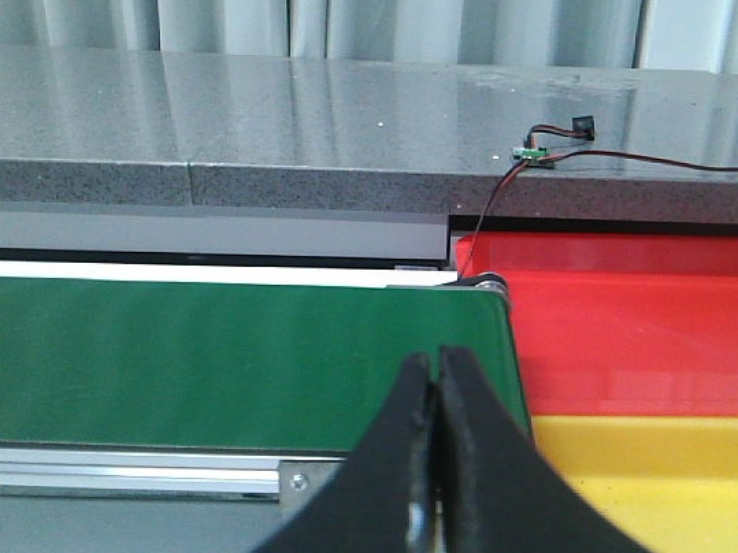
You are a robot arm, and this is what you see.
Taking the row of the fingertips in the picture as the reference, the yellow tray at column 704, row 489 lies below it.
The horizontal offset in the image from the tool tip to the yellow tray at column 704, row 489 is 14.1cm to the right.
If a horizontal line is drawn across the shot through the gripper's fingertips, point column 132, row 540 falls below it.
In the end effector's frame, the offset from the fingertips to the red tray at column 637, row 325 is 15.4cm to the right, 18.9cm down and 36.5cm forward.
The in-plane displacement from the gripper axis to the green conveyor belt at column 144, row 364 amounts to 14.9cm to the left and 11.8cm down.
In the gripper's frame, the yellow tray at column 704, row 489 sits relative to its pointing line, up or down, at 19.2cm down.
